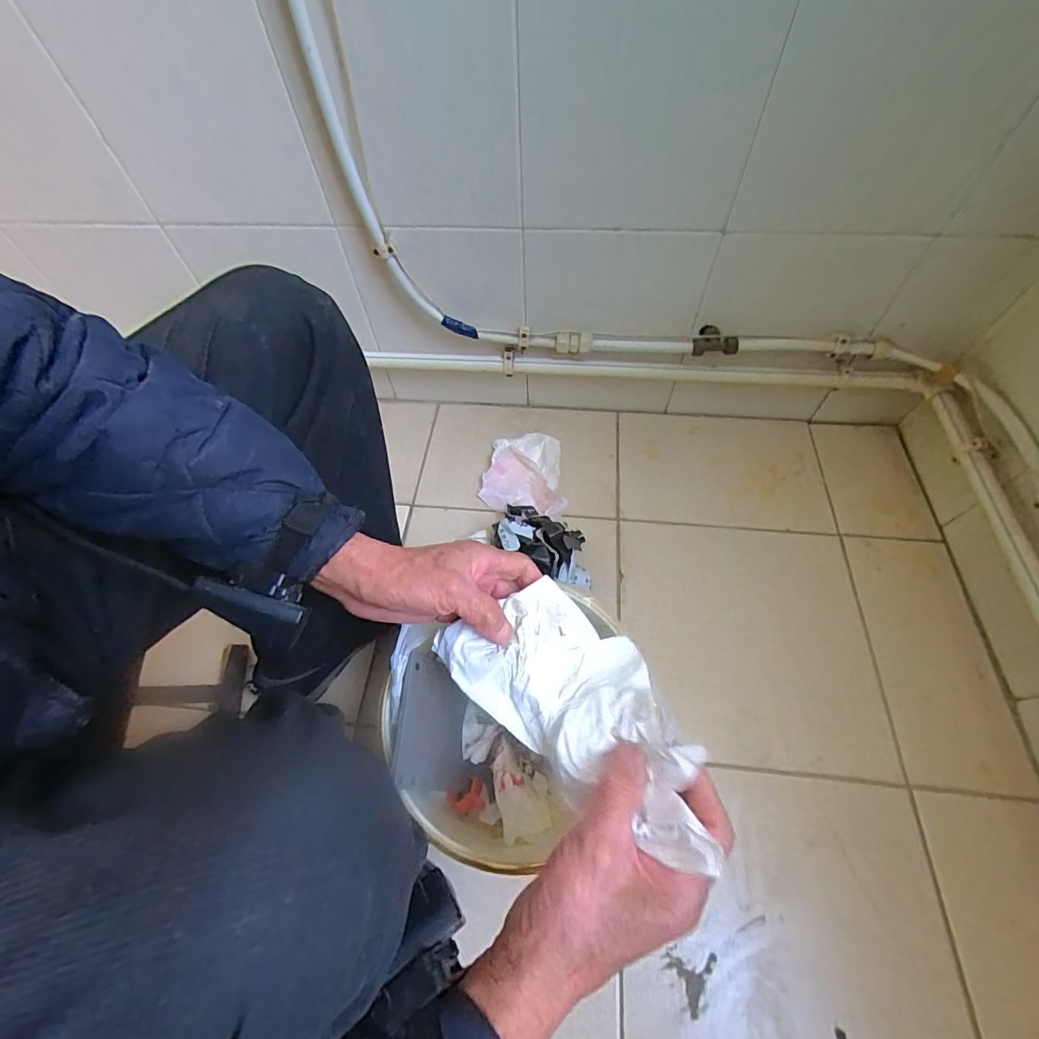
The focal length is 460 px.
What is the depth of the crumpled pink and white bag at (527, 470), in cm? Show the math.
Edge pixels: (478, 497), (564, 497)
Physical span ≈ 13.9 cm
Apparent span = 564 - 478 = 86 px
Depth = focal length * physical span / apparent span = 460 * 13.9 / 86 = 74.3 cm
